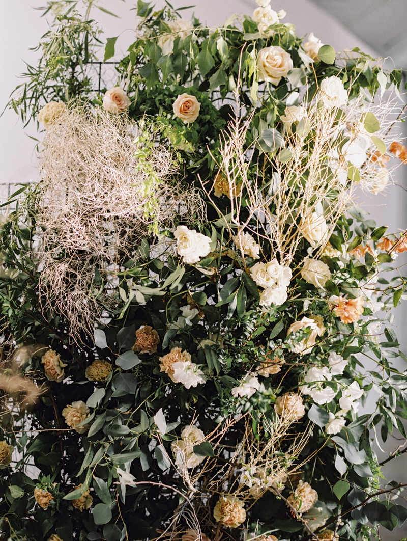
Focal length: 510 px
[request] From this vantage point, how far off is the rose bloom at 191,244?
[reply] approximately 102.2 centimetres
[request] Is the coral blossom at 349,308 more than 10 centimetres wide, edge to edge?
[reply] nope
[request] How wide is the dried carnation at 230,511, for grasping purposes?
[reply] approximately 6.4 centimetres
[request] What would you say the width of the rose bloom at 191,244 is?
[reply] approximately 7.9 centimetres
[request] What's the actual width across the peach rose at 273,64?
[reply] approximately 8.0 centimetres
[request] Please determine how far apart the dried carnation at 230,511 and the rose bloom at 191,244 are.
[reply] approximately 57.3 centimetres
